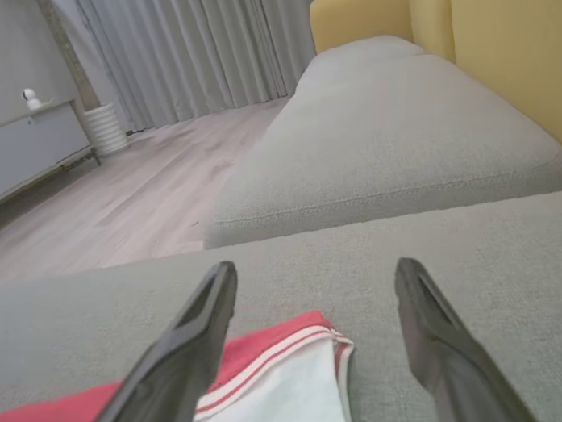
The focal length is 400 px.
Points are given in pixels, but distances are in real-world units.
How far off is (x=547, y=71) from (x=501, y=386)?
2.391 feet

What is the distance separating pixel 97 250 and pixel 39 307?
4.047ft

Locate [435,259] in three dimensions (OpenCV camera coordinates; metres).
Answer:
(0.118, 0.037, 0.295)

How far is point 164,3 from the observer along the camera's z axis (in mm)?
3531

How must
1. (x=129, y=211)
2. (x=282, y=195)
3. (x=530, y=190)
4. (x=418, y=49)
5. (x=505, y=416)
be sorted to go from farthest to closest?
1. (x=129, y=211)
2. (x=418, y=49)
3. (x=282, y=195)
4. (x=530, y=190)
5. (x=505, y=416)

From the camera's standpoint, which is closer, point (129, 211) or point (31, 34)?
point (129, 211)

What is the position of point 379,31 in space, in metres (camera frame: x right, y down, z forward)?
(0.613, -1.114, 2.511)

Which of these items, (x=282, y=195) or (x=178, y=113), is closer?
(x=282, y=195)

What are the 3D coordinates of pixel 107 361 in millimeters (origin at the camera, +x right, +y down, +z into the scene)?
(-125, 109, 288)

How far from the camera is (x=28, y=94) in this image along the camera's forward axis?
2.738 metres

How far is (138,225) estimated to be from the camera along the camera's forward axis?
66.13 inches

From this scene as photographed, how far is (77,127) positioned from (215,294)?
10.412 ft

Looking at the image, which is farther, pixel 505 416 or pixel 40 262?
pixel 40 262

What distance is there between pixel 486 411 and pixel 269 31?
12.209 ft

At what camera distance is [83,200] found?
7.514 feet

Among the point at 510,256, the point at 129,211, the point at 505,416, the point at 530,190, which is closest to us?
the point at 505,416

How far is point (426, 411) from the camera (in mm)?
182

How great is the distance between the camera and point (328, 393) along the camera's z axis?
0.190m

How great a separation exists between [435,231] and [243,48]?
3.535m

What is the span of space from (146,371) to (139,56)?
4152 mm

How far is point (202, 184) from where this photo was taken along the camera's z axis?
193.5 cm

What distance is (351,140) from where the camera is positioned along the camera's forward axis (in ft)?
2.183

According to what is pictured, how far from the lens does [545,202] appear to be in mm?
345
